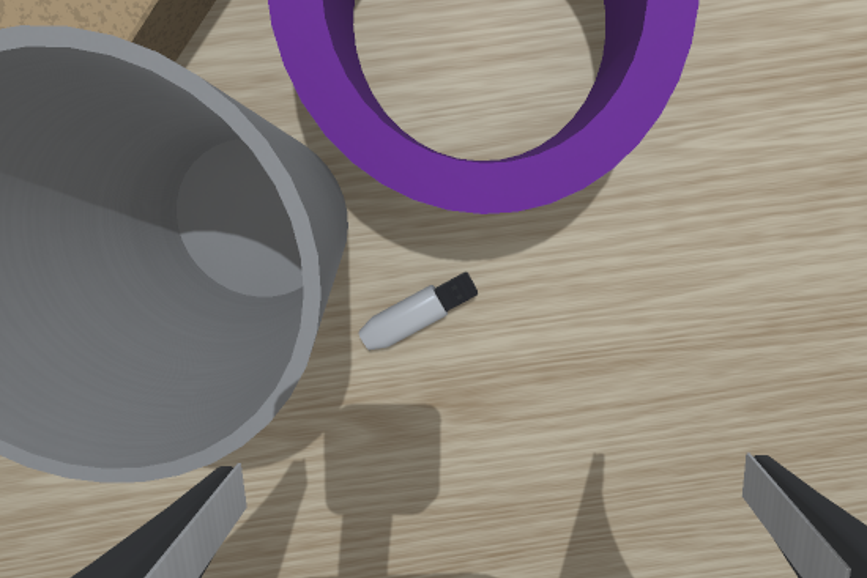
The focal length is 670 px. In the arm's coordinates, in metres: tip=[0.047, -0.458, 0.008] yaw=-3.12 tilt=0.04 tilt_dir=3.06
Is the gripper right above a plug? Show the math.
Plug: pixel (416, 312)
Spot straight below the gripper: (480, 333)
Offset right in the picture ≈ -0.021 m
Offset up in the picture ≈ 0.010 m
Picture right, in the arm's axes = (cos(yaw), sin(yaw)) = (cos(-3.12), sin(-3.12)) = (-1.000, -0.022)
Picture up, in the arm's axes = (-sin(yaw), cos(yaw)) = (0.022, -1.000)
Move = offset right × picture right + offset up × picture up = -0.021 × (-1.000, -0.022) + 0.010 × (0.022, -1.000) = (0.021, -0.010) m
New position = tip + move = (0.047, -0.458) + (0.021, -0.010) = (0.068, -0.468) m
Length of the move = √(0.021² + (-0.010)²) = 0.023 m
Lined up (within 0.02 m)? 0.023 ≥ 0.02, so no
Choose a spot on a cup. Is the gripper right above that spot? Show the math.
Cup: pixel (148, 260)
Spot straight below the gripper: (480, 333)
Offset right in the picture ≈ -0.094 m
Offset up in the picture ≈ 0.031 m
Picture right, in the arm's axes = (cos(yaw), sin(yaw)) = (cos(-3.12), sin(-3.12)) = (-1.000, -0.022)
Picture up, in the arm's axes = (-sin(yaw), cos(yaw)) = (0.022, -1.000)
Move = offset right × picture right + offset up × picture up = -0.094 × (-1.000, -0.022) + 0.031 × (0.022, -1.000) = (0.095, -0.029) m
New position = tip + move = (0.047, -0.458) + (0.095, -0.029) = (0.142, -0.487) m
Length of the move = √(0.095² + (-0.029)²) = 0.099 m
Lined up (within 0.02 m)? 0.099 ≥ 0.02, so no
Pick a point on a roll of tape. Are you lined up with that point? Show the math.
Roll of tape: pixel (625, 71)
Spot straight below the gripper: (480, 333)
Offset right in the picture ≈ 0.037 m
Offset up in the picture ≈ 0.078 m
Picture right, in the arm's axes = (cos(yaw), sin(yaw)) = (cos(-3.12), sin(-3.12)) = (-1.000, -0.022)
Picture up, in the arm's axes = (-sin(yaw), cos(yaw)) = (0.022, -1.000)
Move = offset right × picture right + offset up × picture up = 0.037 × (-1.000, -0.022) + 0.078 × (0.022, -1.000) = (-0.035, -0.079) m
New position = tip + move = (0.047, -0.458) + (-0.035, -0.079) = (0.012, -0.537) m
Length of the move = √((-0.035)² + (-0.079)²) = 0.086 m
Lined up (within 0.02 m)? 0.086 ≥ 0.02, so no
